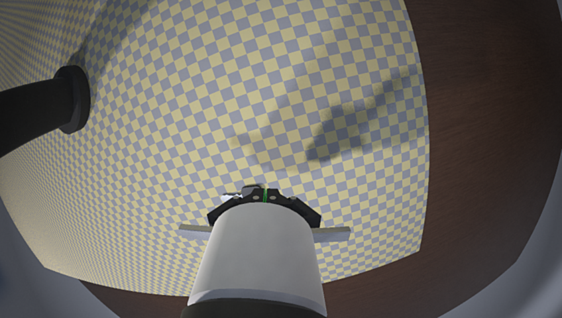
Tell me whether the point at (415, 6) is closer to the camera than the point at (280, 70). Yes or no? Answer: No.
Check which of the point at (439, 69) and the point at (139, 171) is farther from the camera. Answer: The point at (439, 69).
Compare the depth of the point at (220, 77) and the point at (454, 142). Which is farther? Answer: The point at (454, 142).
Please give distance of the point at (415, 6) from the point at (439, 69). Answer: 0.381 m.
How much distance lies between the point at (231, 138) and the point at (139, 171), point to point? Answer: 0.126 m.
